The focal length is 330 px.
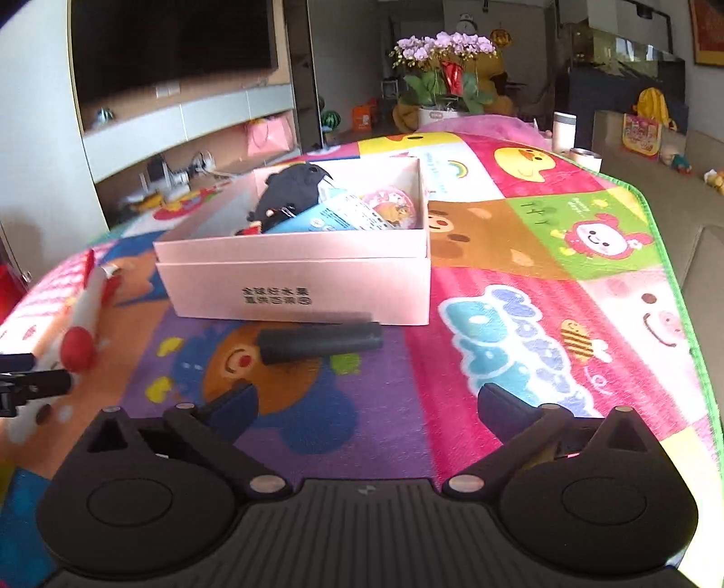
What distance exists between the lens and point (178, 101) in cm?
134.9

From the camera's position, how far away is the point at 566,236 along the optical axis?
0.361 meters

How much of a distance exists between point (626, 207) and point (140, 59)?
1827 millimetres

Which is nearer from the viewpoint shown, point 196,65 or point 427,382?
point 427,382

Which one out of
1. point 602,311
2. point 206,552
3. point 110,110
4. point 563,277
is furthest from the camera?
point 110,110

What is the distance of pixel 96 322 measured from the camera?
24.2 centimetres

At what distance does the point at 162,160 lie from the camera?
58.34 inches

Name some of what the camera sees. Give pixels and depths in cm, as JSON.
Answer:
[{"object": "black plush toy", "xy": [294, 186], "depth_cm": 27.7}, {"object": "rocket", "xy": [86, 317], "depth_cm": 22.6}, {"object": "pink box", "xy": [294, 281], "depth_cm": 20.9}, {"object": "black cylinder", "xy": [321, 344], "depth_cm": 19.5}, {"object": "blue packet", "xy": [335, 217], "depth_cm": 23.6}]

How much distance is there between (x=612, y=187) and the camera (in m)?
0.425

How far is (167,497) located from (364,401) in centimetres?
13.8

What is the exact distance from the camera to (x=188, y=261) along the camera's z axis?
213 mm

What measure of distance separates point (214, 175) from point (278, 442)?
6.531 feet

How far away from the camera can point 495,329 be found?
21.9 centimetres

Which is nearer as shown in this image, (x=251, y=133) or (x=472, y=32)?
(x=251, y=133)

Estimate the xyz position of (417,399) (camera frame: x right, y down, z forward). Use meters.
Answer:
(0.027, 0.050, 0.173)

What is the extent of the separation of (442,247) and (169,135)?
152.7 centimetres

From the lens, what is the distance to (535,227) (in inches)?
15.00

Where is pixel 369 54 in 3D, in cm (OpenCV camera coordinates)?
(4.9, -372.6, 403.6)
